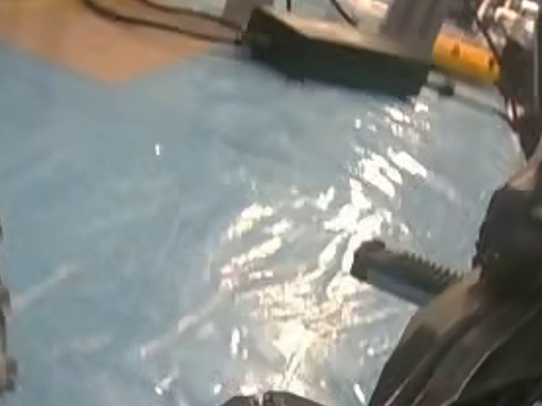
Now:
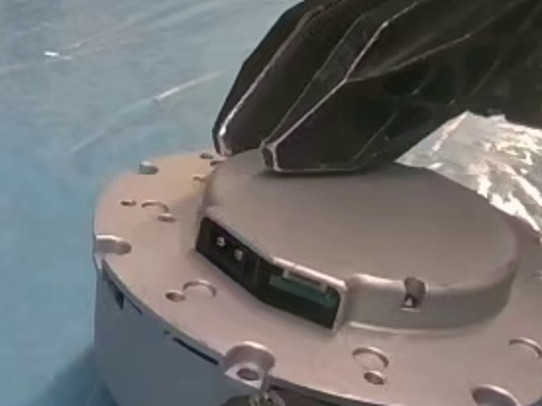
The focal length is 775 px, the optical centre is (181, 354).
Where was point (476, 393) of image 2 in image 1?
out of view
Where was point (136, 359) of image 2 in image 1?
out of view
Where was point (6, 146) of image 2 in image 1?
out of view
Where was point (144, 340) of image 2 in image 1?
out of view
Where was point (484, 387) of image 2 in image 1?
out of view
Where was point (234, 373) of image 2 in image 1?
out of view
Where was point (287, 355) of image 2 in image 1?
out of view
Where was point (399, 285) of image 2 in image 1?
out of view
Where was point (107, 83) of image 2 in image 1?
out of view
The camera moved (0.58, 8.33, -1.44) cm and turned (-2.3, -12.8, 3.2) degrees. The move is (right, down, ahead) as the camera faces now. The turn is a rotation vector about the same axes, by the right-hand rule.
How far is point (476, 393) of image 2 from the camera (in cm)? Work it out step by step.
Same point in image 1: out of view, so can't triangulate
Estimated depth ≈ 11.5 cm
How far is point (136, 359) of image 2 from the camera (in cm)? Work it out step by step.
Same point in image 1: out of view, so can't triangulate
Estimated depth ≈ 13.2 cm
